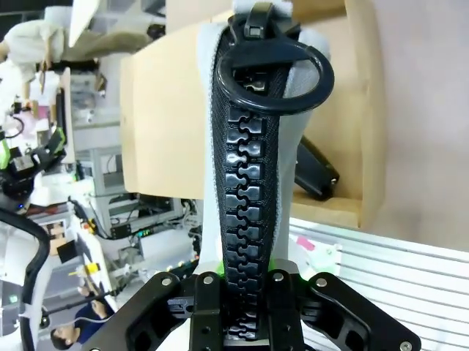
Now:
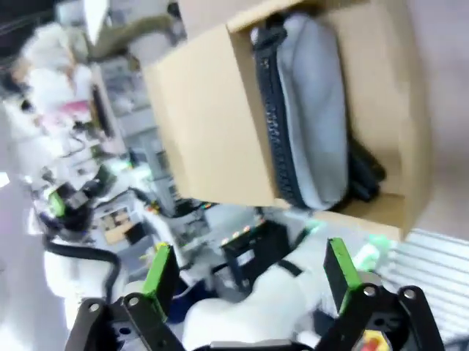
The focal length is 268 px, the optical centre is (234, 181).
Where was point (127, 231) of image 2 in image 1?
[61, 247]
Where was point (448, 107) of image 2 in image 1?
[403, 110]
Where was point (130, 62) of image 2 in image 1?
[97, 80]
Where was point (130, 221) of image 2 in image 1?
[64, 237]
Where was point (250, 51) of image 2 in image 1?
hidden
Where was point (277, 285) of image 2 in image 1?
hidden
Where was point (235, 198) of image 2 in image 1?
[183, 190]
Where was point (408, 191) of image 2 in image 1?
[365, 170]
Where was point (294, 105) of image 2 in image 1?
hidden
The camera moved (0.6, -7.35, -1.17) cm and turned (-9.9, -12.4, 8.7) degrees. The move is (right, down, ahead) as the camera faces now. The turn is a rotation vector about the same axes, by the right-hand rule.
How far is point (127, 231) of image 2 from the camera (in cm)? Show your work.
In image 1: (61, 247)
Lens distortion: too large to triangulate
Depth by eye ≈ 267.3 cm
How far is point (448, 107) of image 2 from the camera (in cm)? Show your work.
In image 1: (403, 110)
Lens distortion: too large to triangulate
Depth by eye ≈ 19.3 cm
